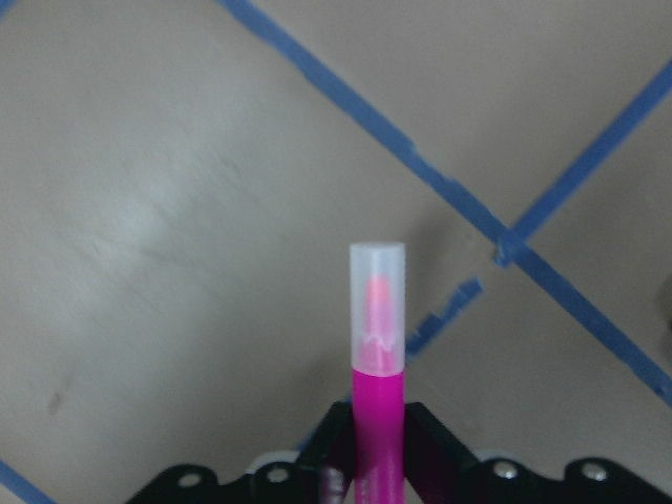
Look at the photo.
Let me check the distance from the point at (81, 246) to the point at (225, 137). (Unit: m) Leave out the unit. 0.080
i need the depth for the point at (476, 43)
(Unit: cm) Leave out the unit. 20.7
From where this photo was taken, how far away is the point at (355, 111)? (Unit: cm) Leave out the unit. 21.0
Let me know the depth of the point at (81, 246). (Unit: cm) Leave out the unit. 21.5
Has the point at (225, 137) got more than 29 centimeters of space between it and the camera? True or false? False
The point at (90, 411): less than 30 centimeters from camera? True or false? True
